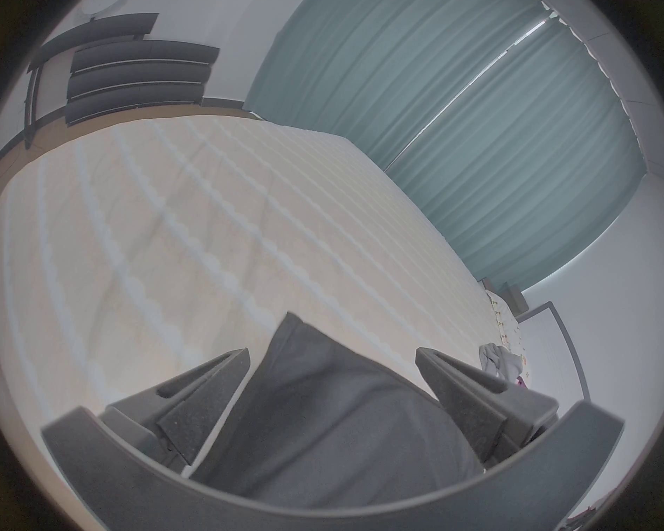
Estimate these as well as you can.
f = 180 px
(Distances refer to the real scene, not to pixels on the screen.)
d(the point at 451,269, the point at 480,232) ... 821 mm
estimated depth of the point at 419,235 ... 702 mm
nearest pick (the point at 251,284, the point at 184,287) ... The point at 184,287
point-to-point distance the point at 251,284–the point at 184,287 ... 70 mm
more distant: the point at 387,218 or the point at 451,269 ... The point at 451,269
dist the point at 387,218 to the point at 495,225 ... 1248 mm
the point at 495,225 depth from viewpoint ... 1104 mm
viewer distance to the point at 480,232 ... 1187 mm
